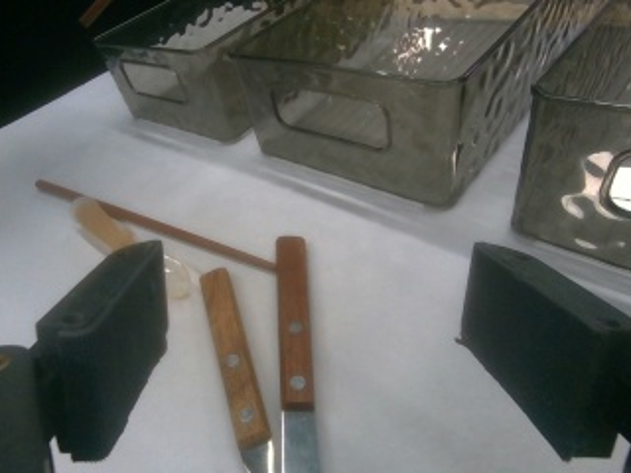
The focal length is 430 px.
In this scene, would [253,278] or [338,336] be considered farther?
[253,278]

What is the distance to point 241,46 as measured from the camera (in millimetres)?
278

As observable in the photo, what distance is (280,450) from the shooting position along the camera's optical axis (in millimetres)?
167

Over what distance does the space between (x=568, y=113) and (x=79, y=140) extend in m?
0.40

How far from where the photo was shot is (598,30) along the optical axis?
215 millimetres

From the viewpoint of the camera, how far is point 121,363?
7.2cm

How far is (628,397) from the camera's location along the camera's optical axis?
0.222 ft

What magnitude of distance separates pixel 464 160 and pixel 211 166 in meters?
0.18

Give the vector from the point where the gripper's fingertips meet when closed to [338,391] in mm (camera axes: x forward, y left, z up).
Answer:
(68, -11, -58)

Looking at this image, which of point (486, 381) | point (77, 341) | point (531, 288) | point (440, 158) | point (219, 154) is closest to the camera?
point (77, 341)

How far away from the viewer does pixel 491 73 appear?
21.8 centimetres

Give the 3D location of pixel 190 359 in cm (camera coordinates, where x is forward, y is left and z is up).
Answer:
(20.2, 6.1, -5.9)

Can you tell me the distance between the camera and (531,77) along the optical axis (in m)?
0.27

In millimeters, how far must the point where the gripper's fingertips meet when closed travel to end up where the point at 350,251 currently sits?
126

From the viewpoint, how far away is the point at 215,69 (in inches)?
11.75

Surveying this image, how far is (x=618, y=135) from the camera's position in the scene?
165 mm

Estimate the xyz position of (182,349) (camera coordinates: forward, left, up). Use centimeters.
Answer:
(20.6, 6.6, -5.6)

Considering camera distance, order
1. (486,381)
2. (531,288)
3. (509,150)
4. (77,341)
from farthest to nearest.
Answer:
1. (509,150)
2. (486,381)
3. (531,288)
4. (77,341)

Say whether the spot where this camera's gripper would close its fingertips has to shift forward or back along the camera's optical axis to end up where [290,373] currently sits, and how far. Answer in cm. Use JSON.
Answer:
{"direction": "forward", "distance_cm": 6.5}

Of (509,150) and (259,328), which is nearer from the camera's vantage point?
(259,328)

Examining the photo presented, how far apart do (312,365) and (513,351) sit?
108 millimetres

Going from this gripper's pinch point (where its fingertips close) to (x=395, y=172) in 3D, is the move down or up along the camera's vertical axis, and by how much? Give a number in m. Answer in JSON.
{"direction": "up", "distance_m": 0.043}

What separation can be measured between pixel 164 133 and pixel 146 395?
9.96 inches

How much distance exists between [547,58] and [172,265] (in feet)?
0.88

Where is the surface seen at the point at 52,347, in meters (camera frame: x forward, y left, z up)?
(0.061, 0.040, -0.017)

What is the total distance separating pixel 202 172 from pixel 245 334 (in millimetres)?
154

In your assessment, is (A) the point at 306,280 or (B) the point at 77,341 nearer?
(B) the point at 77,341
